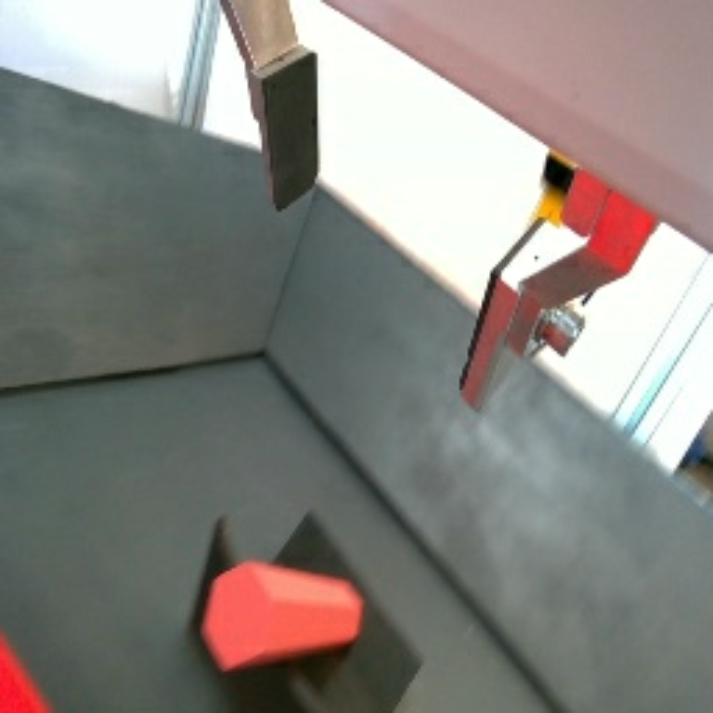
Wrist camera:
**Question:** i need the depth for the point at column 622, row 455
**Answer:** 43.6 cm

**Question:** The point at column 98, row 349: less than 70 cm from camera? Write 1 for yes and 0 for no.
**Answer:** 1

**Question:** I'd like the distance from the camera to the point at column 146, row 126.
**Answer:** 46.1 cm

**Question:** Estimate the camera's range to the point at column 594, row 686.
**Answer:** 36.7 cm

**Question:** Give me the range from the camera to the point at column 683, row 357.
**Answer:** 46.8 cm

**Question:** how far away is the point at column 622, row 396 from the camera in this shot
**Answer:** 52.0 cm

